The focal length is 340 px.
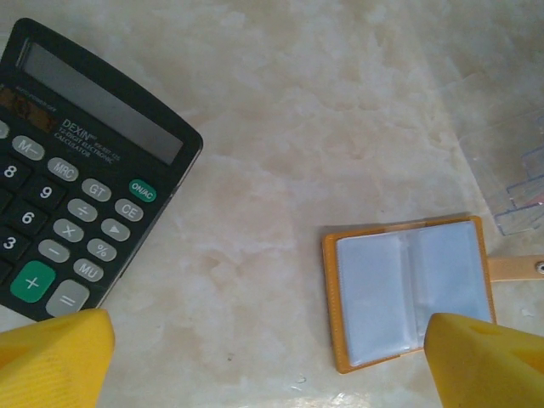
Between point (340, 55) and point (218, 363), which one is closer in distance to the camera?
point (218, 363)

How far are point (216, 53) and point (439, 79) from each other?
0.209 meters

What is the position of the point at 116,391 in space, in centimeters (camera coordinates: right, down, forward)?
(-9.4, 11.6, 20.8)

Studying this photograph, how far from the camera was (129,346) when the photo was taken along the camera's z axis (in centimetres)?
21.3

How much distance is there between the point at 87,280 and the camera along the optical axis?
0.642 feet

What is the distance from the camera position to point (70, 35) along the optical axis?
0.732 ft

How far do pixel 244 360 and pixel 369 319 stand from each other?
0.099m

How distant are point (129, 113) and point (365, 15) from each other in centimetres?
22.8

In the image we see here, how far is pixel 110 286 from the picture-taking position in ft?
0.654

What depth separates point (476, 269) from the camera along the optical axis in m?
0.289

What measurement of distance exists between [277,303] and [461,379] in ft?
0.566

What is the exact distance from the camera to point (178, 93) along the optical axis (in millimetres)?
240

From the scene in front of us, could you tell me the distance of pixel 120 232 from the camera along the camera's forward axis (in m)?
0.198

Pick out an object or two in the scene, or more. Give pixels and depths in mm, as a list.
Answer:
- black calculator (77, 229): 192 mm
- card holder (408, 293): 268 mm

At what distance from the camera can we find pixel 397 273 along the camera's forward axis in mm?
267

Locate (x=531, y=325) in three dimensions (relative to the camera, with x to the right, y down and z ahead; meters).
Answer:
(0.250, 0.111, 0.311)

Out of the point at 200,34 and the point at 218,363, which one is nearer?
the point at 218,363

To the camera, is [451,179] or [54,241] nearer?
[54,241]
